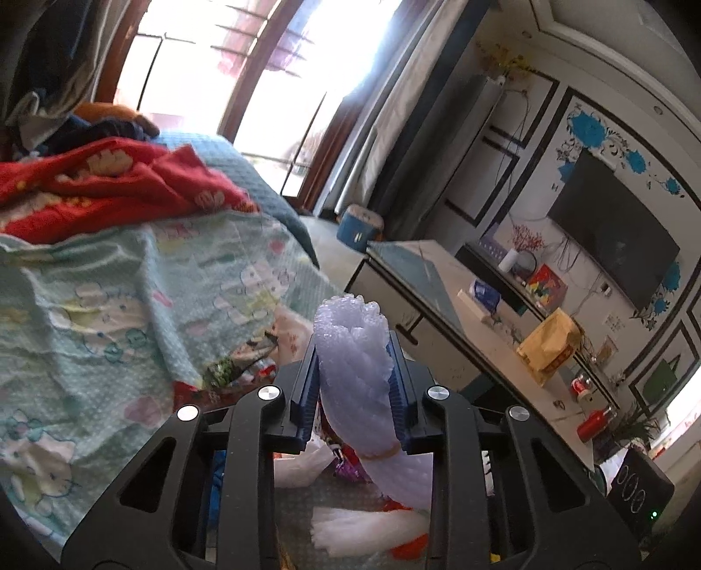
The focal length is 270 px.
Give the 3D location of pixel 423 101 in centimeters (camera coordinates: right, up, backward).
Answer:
(55.6, 136.6, -169.4)

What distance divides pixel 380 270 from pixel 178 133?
117.2 centimetres

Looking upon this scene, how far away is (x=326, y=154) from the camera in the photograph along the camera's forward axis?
6.273 feet

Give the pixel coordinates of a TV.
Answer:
[614,233]

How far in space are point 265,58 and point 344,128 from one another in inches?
33.10

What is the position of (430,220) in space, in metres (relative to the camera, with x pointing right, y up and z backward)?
(0.769, 0.574, -2.499)

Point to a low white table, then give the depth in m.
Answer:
(460,307), 0.969 m

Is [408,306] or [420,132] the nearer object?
[408,306]

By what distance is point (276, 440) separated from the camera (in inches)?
2.54

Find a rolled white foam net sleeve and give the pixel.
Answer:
(355, 373)

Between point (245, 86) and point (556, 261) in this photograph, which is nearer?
point (245, 86)

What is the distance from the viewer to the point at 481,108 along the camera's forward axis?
1.746 meters

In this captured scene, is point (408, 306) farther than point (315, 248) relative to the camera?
No

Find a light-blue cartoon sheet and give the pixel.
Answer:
(110, 307)

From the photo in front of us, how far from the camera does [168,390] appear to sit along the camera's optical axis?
183 millimetres

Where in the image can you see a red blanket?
(110, 184)

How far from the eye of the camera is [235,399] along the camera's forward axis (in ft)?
0.651

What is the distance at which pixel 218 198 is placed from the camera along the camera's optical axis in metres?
0.413

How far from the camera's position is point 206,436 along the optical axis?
6.1cm

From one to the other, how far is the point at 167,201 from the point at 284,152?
1.620 meters

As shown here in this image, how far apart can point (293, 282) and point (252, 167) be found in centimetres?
80.7

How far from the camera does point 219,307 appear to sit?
28.8cm
